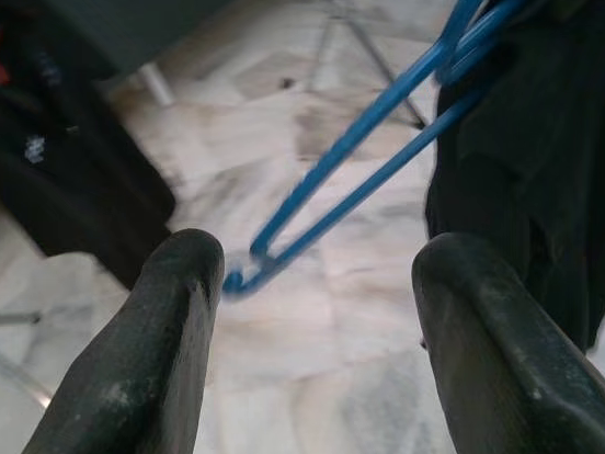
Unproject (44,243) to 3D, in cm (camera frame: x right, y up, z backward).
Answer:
(-37.9, -2.5, -62.7)

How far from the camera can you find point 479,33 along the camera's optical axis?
165mm

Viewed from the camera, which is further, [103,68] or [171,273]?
[103,68]

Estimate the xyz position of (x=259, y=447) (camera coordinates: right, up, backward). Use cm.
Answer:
(-7.8, -39.9, -77.5)

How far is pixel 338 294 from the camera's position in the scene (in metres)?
0.920

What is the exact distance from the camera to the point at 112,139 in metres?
0.803

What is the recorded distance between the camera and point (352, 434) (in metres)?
0.760

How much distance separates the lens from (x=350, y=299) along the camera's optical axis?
2.979 feet

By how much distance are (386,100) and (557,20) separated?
6.4 centimetres

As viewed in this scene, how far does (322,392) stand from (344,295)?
20.2 centimetres

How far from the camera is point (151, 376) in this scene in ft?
0.183

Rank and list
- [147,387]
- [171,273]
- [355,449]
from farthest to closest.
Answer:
[355,449] > [171,273] > [147,387]

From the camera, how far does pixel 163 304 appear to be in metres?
0.067

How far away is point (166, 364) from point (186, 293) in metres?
0.015

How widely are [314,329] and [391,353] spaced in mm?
159

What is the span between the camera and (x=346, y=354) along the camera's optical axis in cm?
84.3

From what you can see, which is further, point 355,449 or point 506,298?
point 355,449

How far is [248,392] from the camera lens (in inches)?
32.86

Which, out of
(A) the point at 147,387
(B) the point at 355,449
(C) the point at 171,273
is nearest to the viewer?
(A) the point at 147,387

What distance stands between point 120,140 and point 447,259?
850 millimetres

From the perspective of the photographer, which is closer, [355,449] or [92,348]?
[92,348]

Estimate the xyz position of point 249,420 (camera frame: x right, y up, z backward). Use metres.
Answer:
(-0.099, -0.362, -0.805)

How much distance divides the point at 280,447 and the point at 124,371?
2.646 feet
